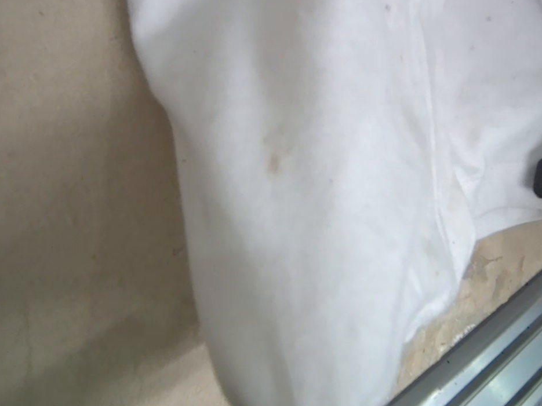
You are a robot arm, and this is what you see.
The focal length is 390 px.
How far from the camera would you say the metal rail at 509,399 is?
Roughly 22.1 centimetres from the viewpoint.

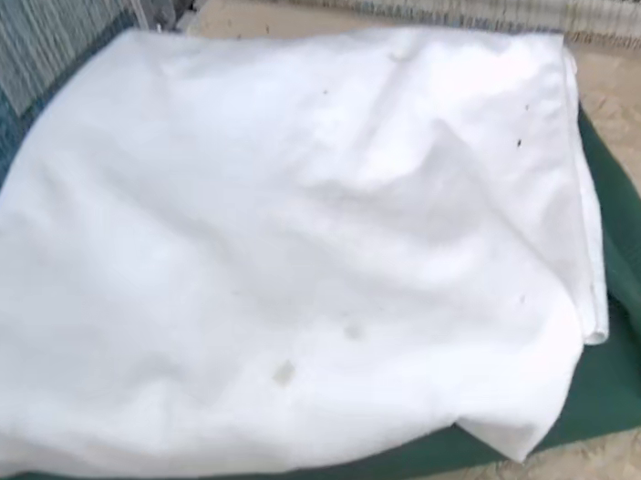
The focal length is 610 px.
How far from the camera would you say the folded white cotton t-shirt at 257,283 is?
Roughly 22.6 centimetres from the viewpoint.

